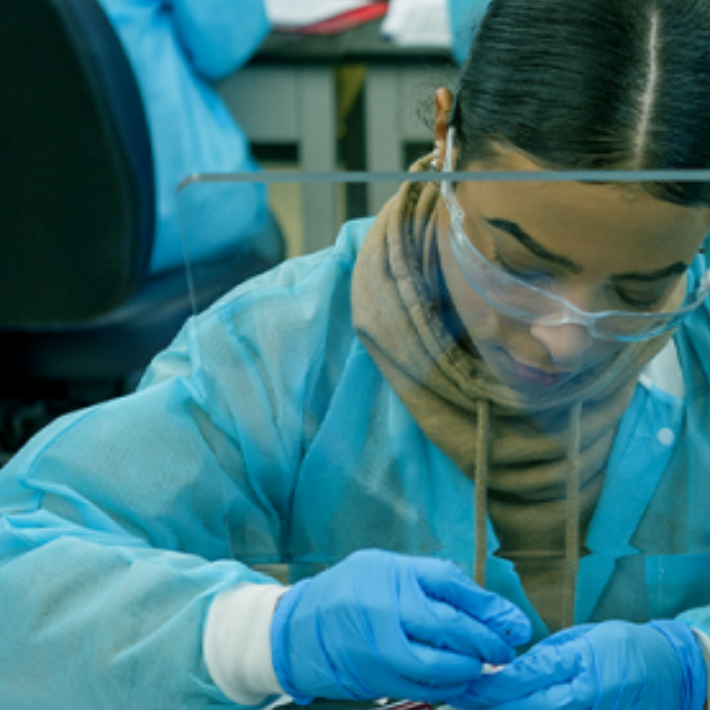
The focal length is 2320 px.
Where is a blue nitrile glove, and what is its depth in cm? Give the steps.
Pixel: (390, 631)
Endpoints: (272, 636), (529, 624)
Size in the image = sqrt((529 - 272)^2 + (636 - 624)^2) = 257 px
Actual size: about 14.4 cm
Distance = focal length * actual size / size in the image = 2320 * 14.4 / 257 = 130.0 cm
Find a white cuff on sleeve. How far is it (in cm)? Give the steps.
Pixel: (242, 644)
Endpoints: (242, 703), (247, 585)
Size in the image = sqrt((247 - 242)^2 + (703 - 585)^2) = 118 px
Actual size: about 6.8 cm
Distance = focal length * actual size / size in the image = 2320 * 6.8 / 118 = 133.7 cm
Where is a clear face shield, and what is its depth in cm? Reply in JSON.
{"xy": [506, 375], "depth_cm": 136.1}
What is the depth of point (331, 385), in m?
1.41
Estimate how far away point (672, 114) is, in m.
1.43
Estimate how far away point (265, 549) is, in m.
1.41
